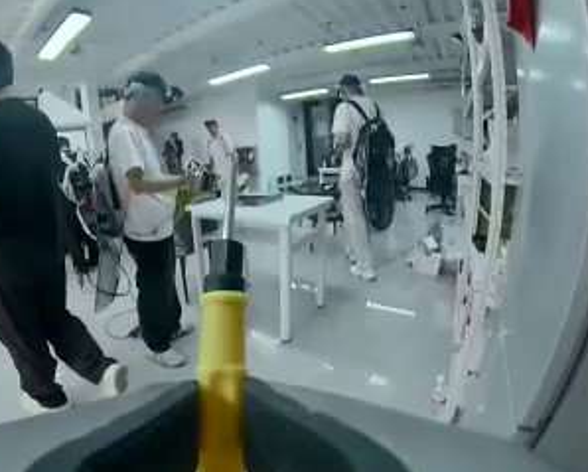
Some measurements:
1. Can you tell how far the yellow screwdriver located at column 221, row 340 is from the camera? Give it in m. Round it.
0.1 m
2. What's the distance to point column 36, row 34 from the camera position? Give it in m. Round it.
2.1 m
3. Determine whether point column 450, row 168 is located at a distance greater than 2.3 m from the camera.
yep
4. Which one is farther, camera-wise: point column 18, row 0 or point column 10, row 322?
point column 18, row 0
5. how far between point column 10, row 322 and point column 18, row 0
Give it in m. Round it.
3.0 m
